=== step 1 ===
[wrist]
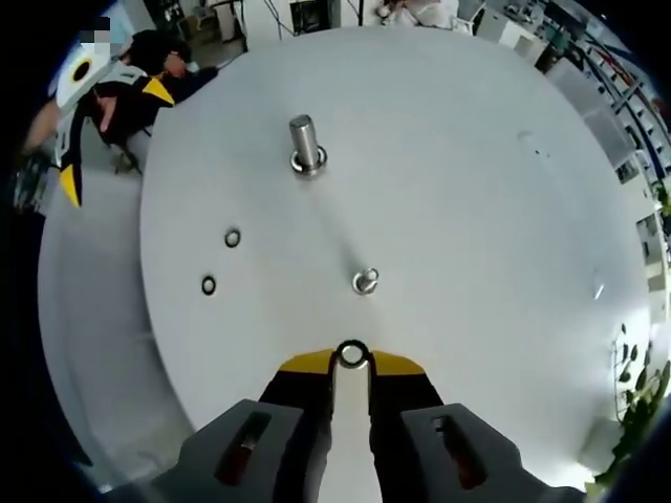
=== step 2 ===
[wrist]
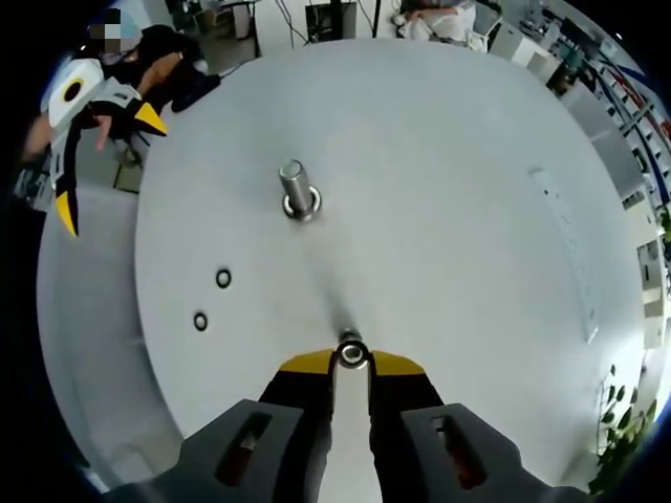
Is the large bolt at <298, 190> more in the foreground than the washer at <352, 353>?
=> no
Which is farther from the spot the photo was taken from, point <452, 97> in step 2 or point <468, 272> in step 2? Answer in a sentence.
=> When point <452, 97> in step 2 and point <468, 272> in step 2 are compared by camera distance, the farther is point <452, 97> in step 2.
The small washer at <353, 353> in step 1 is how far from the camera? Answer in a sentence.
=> Seen from the camera, the small washer at <353, 353> in step 1 lies at a depth of 131 mm.
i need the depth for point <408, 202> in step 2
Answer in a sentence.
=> Point <408, 202> in step 2 lies at roughly 213 mm from the camera.
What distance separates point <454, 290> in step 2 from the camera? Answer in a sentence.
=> Along the camera's viewing axis, point <454, 290> in step 2 is 191 mm out.
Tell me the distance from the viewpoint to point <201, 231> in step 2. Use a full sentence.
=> The distance from the camera to point <201, 231> in step 2 comes out to 207 mm.
